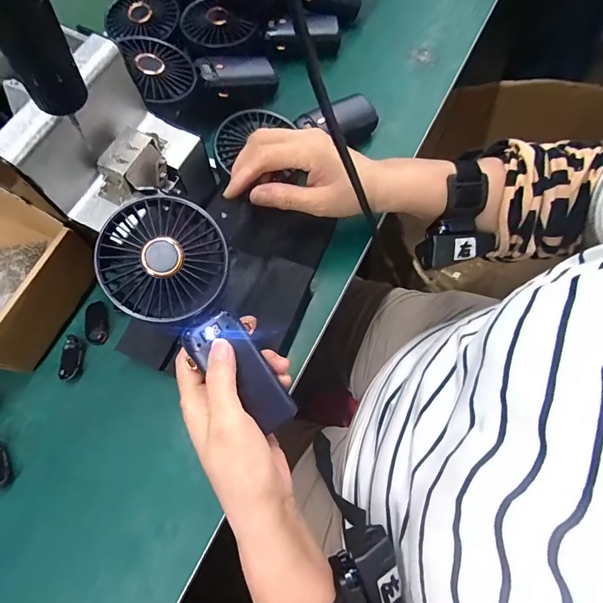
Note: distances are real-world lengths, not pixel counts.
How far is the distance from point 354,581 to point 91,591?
215 mm

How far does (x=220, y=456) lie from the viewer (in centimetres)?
22.5

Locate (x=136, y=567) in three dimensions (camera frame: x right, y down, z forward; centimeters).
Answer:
(-13.6, 21.9, 29.3)

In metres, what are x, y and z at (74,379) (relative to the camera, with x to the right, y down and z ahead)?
(-0.213, 0.074, 0.341)

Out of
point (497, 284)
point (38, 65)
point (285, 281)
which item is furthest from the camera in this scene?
point (497, 284)

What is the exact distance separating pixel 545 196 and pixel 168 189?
32.8cm

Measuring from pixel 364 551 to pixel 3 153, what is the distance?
0.368 meters

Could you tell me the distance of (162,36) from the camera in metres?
0.456

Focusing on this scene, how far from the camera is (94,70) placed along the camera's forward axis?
0.954 ft

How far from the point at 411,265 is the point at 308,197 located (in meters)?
0.420

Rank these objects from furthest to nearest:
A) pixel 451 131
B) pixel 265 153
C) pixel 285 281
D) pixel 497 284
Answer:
pixel 451 131
pixel 497 284
pixel 285 281
pixel 265 153

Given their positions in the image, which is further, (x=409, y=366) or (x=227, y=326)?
(x=409, y=366)

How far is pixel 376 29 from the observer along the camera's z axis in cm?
49.6

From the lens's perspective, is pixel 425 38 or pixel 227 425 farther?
pixel 425 38

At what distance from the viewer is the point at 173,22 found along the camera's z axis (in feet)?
1.500

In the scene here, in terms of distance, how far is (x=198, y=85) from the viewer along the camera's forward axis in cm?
40.8

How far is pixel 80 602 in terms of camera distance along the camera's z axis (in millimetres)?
284

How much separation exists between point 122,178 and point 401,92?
14.06 inches

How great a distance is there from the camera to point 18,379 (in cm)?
34.7

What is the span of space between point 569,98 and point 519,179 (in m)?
0.647

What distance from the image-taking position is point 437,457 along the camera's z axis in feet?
0.878

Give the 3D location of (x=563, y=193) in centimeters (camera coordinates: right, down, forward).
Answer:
(22.4, -9.2, 34.1)

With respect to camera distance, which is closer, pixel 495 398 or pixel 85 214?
pixel 495 398
